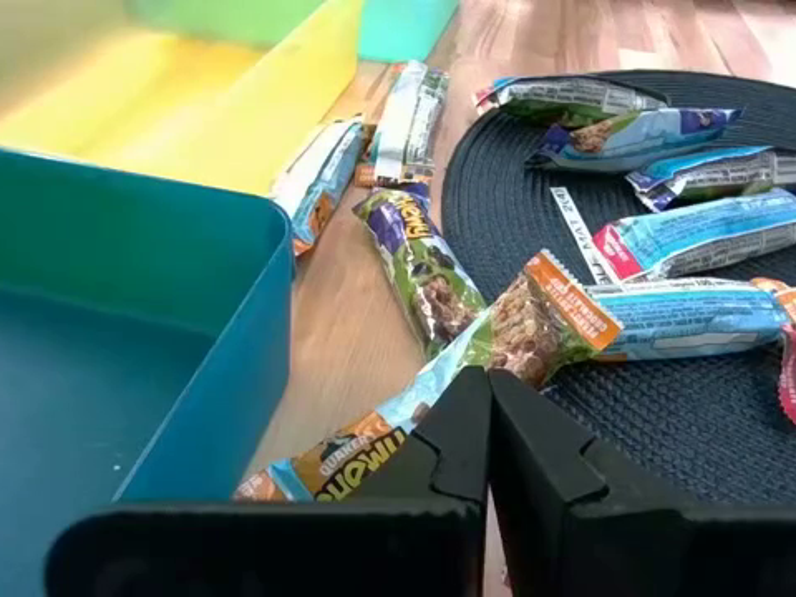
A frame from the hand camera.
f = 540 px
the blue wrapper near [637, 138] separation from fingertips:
9.6 inches
